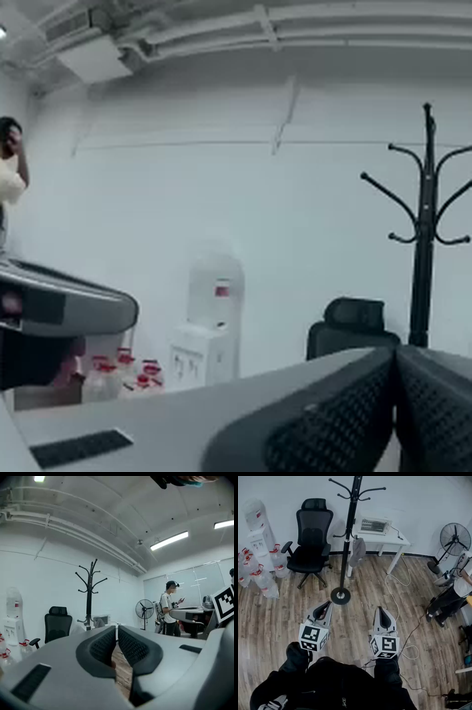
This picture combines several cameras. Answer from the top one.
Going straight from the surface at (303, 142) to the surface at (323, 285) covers 1.0 m.
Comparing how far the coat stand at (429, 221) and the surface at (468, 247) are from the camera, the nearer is the coat stand at (429, 221).
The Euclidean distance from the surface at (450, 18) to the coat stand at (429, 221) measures 1.6 m.
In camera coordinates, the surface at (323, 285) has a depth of 1.8 m.
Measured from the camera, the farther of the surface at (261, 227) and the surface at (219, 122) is the surface at (219, 122).
